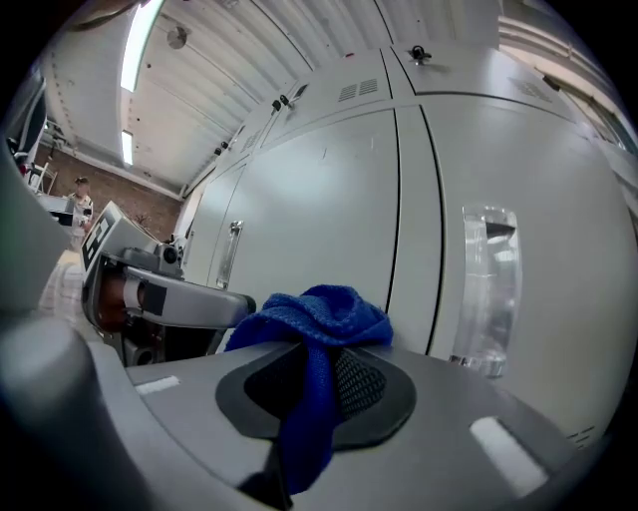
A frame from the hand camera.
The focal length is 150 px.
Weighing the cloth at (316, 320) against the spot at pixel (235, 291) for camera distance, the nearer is the cloth at (316, 320).
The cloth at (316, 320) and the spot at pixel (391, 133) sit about 18.6 cm from each other.
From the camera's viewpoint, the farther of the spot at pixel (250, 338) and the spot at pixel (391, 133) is the spot at pixel (391, 133).
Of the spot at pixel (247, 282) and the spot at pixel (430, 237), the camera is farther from the spot at pixel (247, 282).
